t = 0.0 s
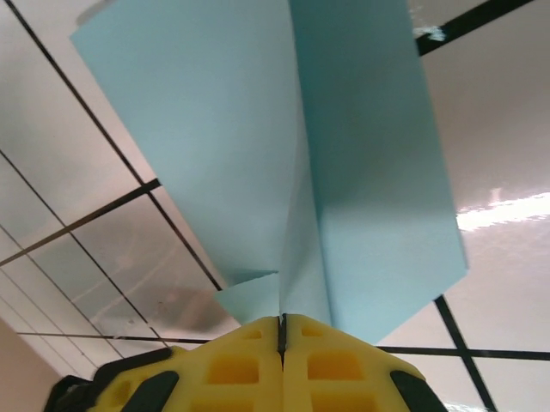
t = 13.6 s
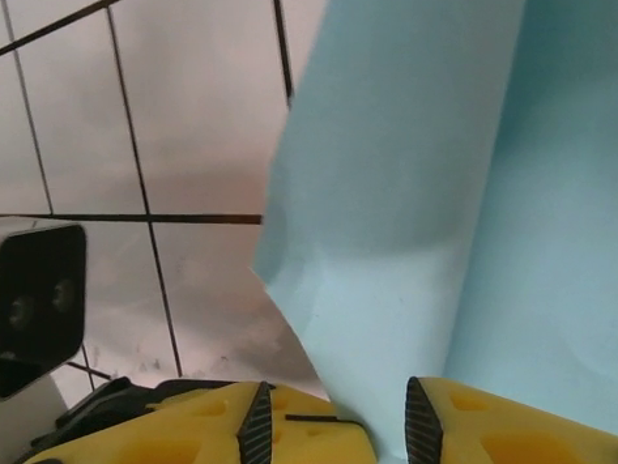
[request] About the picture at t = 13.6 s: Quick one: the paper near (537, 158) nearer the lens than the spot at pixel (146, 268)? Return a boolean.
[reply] true
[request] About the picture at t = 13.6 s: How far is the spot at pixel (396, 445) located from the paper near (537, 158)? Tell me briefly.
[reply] Roughly 101 millimetres.
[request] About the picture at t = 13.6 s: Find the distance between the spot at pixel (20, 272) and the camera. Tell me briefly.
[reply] Roughly 136 millimetres from the viewpoint.
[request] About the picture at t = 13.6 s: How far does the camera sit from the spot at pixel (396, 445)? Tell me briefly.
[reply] Its depth is about 169 millimetres.
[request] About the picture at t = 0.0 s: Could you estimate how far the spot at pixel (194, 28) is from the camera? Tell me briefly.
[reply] It's about 97 millimetres away.
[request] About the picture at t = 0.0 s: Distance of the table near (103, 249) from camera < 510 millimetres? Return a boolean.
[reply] true
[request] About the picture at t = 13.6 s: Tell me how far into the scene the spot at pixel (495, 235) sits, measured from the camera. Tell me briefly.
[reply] It's 146 millimetres away.
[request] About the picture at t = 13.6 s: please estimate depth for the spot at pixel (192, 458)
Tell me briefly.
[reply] Depth: 67 millimetres.
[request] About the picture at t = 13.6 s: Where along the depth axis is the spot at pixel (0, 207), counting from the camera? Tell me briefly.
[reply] Around 362 millimetres.
